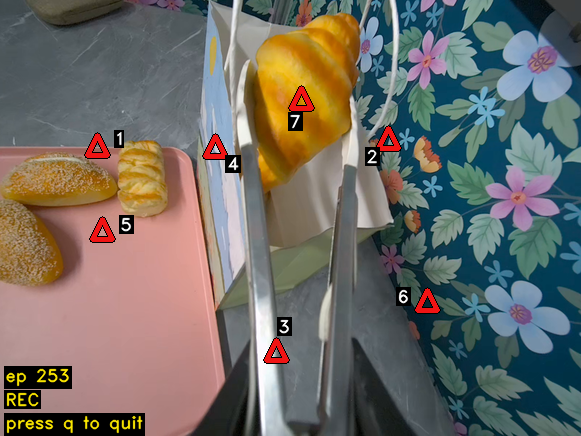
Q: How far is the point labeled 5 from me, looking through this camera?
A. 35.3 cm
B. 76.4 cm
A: A
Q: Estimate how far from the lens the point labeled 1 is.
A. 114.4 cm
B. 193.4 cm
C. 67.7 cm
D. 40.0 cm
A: D
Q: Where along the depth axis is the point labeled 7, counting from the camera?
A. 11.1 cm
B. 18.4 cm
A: A
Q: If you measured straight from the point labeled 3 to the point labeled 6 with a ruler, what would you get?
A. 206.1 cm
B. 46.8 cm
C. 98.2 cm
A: B
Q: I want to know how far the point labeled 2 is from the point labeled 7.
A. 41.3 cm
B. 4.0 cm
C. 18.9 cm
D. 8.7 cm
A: A
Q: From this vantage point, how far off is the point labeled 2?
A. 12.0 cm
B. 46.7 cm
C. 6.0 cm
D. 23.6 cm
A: B
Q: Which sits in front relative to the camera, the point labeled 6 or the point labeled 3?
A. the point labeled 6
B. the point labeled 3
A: B
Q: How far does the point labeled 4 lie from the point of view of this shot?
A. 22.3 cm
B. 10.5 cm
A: A
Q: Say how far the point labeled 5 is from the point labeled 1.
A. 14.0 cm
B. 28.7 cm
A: A
